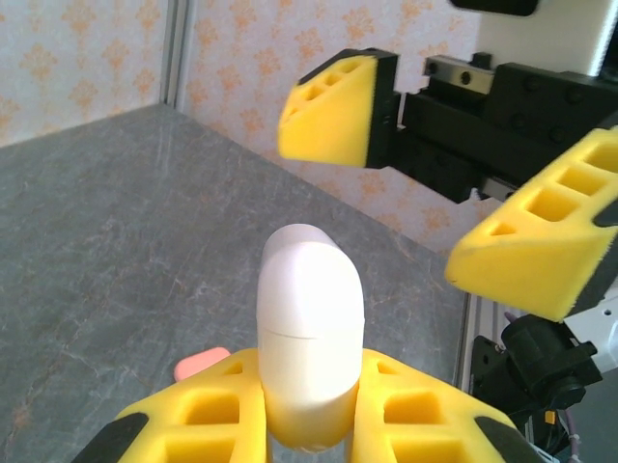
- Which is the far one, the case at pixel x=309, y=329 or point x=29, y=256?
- Point x=29, y=256
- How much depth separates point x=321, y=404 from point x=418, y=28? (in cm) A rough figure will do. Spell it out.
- Fifty-three centimetres
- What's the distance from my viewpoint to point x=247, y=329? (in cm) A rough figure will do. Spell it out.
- Forty-five centimetres
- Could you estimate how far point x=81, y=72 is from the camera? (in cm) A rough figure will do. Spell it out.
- Sixty-three centimetres
